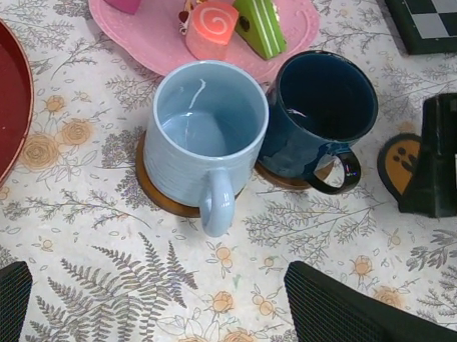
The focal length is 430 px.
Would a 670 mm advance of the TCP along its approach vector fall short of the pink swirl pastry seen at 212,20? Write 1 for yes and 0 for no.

0

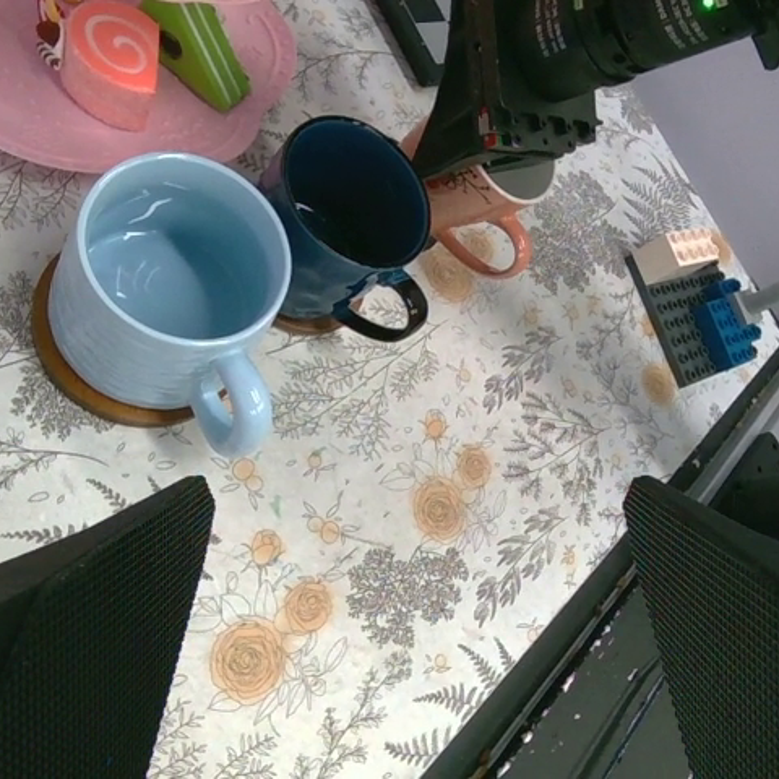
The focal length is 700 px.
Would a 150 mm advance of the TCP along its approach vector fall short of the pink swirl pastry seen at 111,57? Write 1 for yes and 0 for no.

1

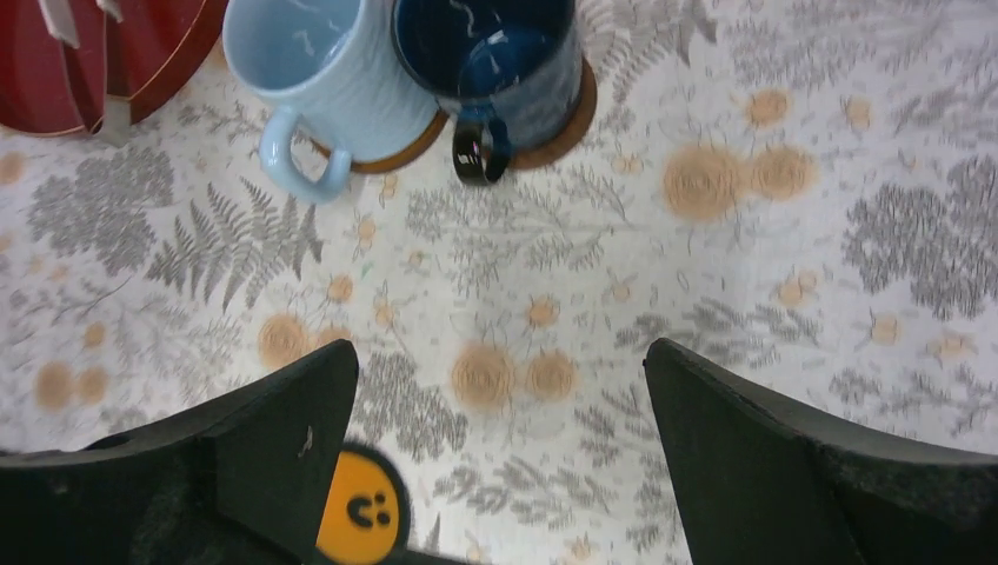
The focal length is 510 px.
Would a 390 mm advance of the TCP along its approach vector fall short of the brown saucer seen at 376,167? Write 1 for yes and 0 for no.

0

